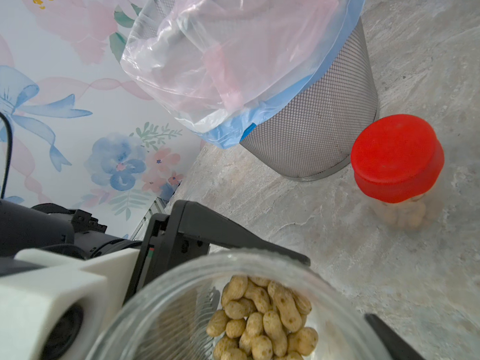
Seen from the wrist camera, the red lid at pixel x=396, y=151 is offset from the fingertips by 11 centimeters to the right.
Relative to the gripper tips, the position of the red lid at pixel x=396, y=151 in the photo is higher.
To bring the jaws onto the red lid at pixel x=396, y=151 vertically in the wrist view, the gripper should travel 3 centimeters up.
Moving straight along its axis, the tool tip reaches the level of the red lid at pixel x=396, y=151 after 13 centimeters.
